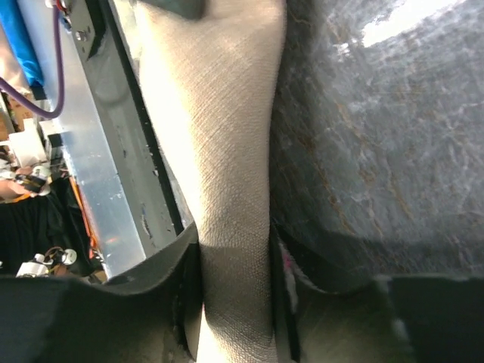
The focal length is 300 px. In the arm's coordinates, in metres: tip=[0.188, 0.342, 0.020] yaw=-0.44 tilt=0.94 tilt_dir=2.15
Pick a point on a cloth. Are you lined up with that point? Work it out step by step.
Cloth: pixel (209, 69)
Spot straight below the gripper: (257, 214)
Error right in the picture ≈ 0.016 m (as if seen from straight overhead; perspective puts the point's pixel left of the landing spot)
Error up in the picture ≈ 0.075 m
Picture right, in the arm's axes = (cos(yaw), sin(yaw)) = (cos(-0.44), sin(-0.44)) = (0.905, -0.426)
Picture up, in the arm's axes = (-sin(yaw), cos(yaw)) = (0.426, 0.905)
Move = error right × picture right + error up × picture up = 0.016 × (0.905, -0.426) + 0.075 × (0.426, 0.905) = (0.046, 0.061) m
Goal = tip + move = (0.188, 0.342) + (0.046, 0.061) = (0.234, 0.403) m
Distance to move = √(0.046² + 0.061²) = 0.076 m
Lined up (within 0.02 m)? 0.076 ≥ 0.02, so no
